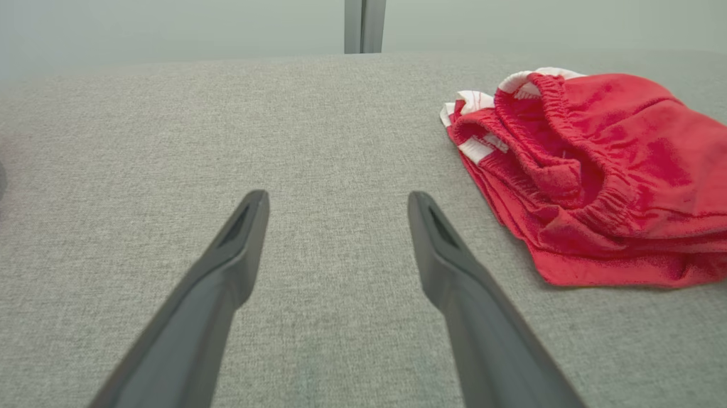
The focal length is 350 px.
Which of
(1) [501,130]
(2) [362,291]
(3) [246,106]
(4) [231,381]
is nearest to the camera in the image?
(4) [231,381]

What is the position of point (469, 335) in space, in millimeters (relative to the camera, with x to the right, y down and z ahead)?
(20, 26, 71)

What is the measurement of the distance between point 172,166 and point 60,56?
1.967ft

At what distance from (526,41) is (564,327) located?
0.73 meters

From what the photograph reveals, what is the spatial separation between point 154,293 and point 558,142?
0.23 m

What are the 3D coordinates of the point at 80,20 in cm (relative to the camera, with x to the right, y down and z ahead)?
(-49.3, -32.2, 52.8)

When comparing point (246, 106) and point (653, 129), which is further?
point (246, 106)

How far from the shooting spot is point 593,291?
18.1 cm

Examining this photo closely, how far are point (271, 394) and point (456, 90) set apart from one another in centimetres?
27.7

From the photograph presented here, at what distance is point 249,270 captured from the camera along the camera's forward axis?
0.269 ft

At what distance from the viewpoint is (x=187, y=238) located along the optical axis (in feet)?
0.60

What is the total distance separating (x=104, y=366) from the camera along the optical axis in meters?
0.14

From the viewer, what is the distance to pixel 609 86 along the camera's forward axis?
212mm

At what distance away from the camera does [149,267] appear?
169 mm

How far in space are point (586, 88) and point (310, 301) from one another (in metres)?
0.20

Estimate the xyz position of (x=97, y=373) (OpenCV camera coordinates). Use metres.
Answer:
(-0.112, 0.072, 0.136)

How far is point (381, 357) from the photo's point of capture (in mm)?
153

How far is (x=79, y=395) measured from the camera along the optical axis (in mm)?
130

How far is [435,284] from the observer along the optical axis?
86 millimetres

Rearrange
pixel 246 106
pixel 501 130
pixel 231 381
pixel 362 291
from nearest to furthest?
pixel 231 381, pixel 362 291, pixel 501 130, pixel 246 106

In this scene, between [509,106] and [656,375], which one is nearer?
[656,375]

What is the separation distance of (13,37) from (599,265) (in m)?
0.87

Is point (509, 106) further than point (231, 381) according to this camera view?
Yes
